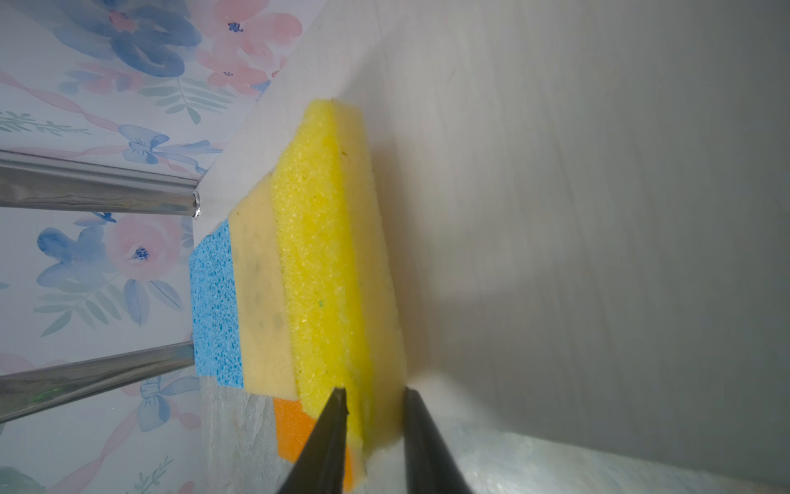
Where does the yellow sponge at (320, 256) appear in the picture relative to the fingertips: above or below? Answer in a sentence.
In the picture, the yellow sponge at (320, 256) is above the fingertips.
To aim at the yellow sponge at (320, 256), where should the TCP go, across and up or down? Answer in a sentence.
Aiming the tool tip at the yellow sponge at (320, 256) without moving forward requires 0.020 m left and 0.036 m up.
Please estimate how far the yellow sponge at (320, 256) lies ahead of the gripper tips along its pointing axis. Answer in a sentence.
The approach depth from the fingertips to the yellow sponge at (320, 256) is about 0.033 m.
